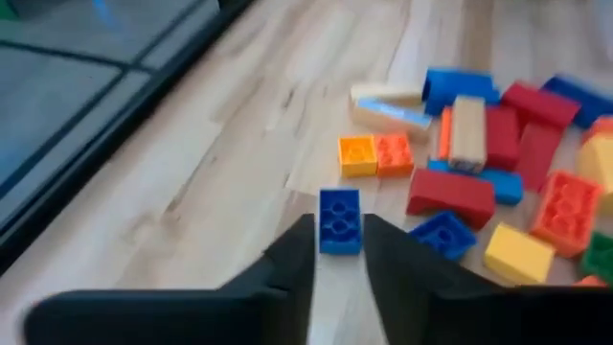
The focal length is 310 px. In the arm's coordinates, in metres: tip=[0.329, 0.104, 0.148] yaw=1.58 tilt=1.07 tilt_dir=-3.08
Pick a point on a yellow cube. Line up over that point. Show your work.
Yellow cube: at (518, 254)
Spot straight below the gripper: (342, 334)
Offset right in the picture ~ 0.127 m
Offset up in the picture ~ 0.043 m
Picture right, in the arm's axes = (cos(yaw), sin(yaw)) = (cos(1.58), sin(1.58)) = (-0.009, 1.000)
Picture up, in the arm's axes = (-sin(yaw), cos(yaw)) = (-1.000, -0.009)
Move = offset right * picture right + offset up * picture up = 0.127 * (-0.009, 1.000) + 0.043 * (-1.000, -0.009) = (-0.044, 0.127) m
Target = tip + move = (0.329, 0.104) + (-0.044, 0.127) = (0.285, 0.231) m
Distance to move = sqrt((-0.044)**2 + 0.127**2) = 0.134 m
Lined up to begin with (within 0.02 m)? 0.134 >= 0.02, so no
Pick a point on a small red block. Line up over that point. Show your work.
Small red block: at (443, 191)
Spot straight below the gripper: (342, 334)
Offset right in the picture ~ 0.086 m
Offset up in the picture ~ 0.091 m
Picture right, in the arm's axes = (cos(yaw), sin(yaw)) = (cos(1.58), sin(1.58)) = (-0.009, 1.000)
Picture up, in the arm's axes = (-sin(yaw), cos(yaw)) = (-1.000, -0.009)
Move = offset right * picture right + offset up * picture up = 0.086 * (-0.009, 1.000) + 0.091 * (-1.000, -0.009) = (-0.092, 0.085) m
Target = tip + move = (0.329, 0.104) + (-0.092, 0.085) = (0.237, 0.189) m
Distance to move = sqrt((-0.092)**2 + 0.085**2) = 0.125 m
Lined up to begin with (within 0.02 m)? 0.125 >= 0.02, so no
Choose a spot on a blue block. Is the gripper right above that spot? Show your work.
Blue block: at (339, 200)
Spot straight below the gripper: (342, 334)
Offset right in the picture ~ 0.004 m
Offset up in the picture ~ 0.093 m
Picture right, in the arm's axes = (cos(yaw), sin(yaw)) = (cos(1.58), sin(1.58)) = (-0.009, 1.000)
Picture up, in the arm's axes = (-sin(yaw), cos(yaw)) = (-1.000, -0.009)
Move = offset right * picture right + offset up * picture up = 0.004 * (-0.009, 1.000) + 0.093 * (-1.000, -0.009) = (-0.093, 0.003) m
Target = tip + move = (0.329, 0.104) + (-0.093, 0.003) = (0.236, 0.107) m
Distance to move = sqrt((-0.093)**2 + 0.003**2) = 0.093 m
Lined up (within 0.02 m)? 0.093 >= 0.02, so no
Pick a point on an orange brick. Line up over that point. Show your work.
Orange brick: at (395, 156)
Spot straight below the gripper: (342, 334)
Offset right in the picture ~ 0.056 m
Offset up in the picture ~ 0.136 m
Picture right, in the arm's axes = (cos(yaw), sin(yaw)) = (cos(1.58), sin(1.58)) = (-0.009, 1.000)
Picture up, in the arm's axes = (-sin(yaw), cos(yaw)) = (-1.000, -0.009)
Move = offset right * picture right + offset up * picture up = 0.056 * (-0.009, 1.000) + 0.136 * (-1.000, -0.009) = (-0.137, 0.055) m
Target = tip + move = (0.329, 0.104) + (-0.137, 0.055) = (0.192, 0.159) m
Distance to move = sqrt((-0.137)**2 + 0.055**2) = 0.148 m
Lined up to begin with (within 0.02 m)? 0.148 >= 0.02, so no
